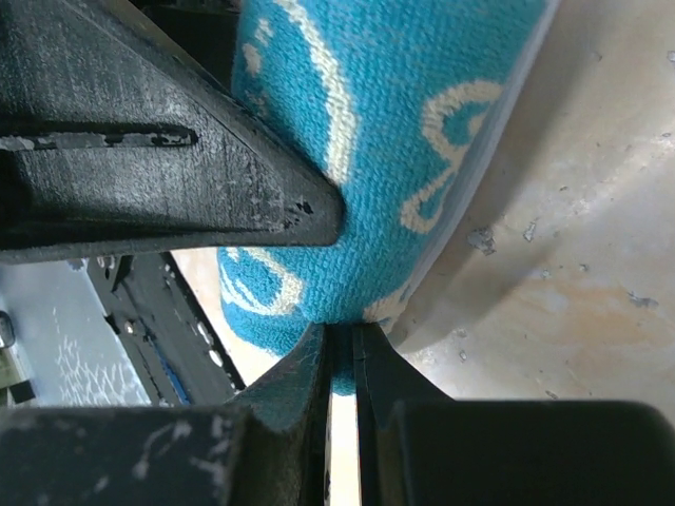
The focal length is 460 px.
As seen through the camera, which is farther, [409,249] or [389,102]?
[409,249]

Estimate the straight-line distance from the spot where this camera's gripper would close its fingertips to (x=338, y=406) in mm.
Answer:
63

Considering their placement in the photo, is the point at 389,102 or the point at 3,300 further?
the point at 3,300

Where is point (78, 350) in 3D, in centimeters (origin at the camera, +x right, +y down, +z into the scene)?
(-24.8, 9.4, 44.9)

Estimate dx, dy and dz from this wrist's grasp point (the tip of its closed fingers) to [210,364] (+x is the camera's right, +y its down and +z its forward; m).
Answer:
(-0.078, 0.044, 0.122)

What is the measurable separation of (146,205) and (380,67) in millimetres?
56

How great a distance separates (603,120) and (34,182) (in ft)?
0.416

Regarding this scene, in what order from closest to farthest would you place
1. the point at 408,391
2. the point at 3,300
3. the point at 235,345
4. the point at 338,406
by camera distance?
1. the point at 408,391
2. the point at 338,406
3. the point at 235,345
4. the point at 3,300

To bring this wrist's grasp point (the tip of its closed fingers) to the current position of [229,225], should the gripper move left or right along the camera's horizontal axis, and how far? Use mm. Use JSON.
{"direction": "left", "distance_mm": 27}

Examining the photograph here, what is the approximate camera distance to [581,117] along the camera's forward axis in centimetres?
10.5

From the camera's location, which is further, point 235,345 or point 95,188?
point 235,345

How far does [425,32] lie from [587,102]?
5.0cm

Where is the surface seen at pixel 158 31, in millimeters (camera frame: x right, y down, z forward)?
(-36, -44, 93)

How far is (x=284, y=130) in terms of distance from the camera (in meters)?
0.097

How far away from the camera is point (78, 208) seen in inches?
3.98

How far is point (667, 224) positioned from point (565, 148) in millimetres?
29

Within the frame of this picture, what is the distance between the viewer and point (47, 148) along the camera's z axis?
9.2cm

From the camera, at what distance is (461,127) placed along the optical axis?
92mm

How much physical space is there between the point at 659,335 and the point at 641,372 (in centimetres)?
1.1

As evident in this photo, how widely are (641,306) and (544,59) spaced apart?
0.064 meters

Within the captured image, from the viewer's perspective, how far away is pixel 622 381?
0.111m

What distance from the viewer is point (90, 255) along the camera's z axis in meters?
0.103

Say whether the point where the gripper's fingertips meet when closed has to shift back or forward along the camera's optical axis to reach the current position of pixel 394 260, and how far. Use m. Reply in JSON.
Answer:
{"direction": "back", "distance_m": 0.039}

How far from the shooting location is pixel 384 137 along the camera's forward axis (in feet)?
0.296

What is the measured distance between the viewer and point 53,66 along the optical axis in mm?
87

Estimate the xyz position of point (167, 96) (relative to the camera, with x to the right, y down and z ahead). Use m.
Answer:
(-0.032, -0.029, 0.087)

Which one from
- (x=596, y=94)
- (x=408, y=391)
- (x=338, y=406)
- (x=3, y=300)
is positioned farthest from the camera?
(x=3, y=300)
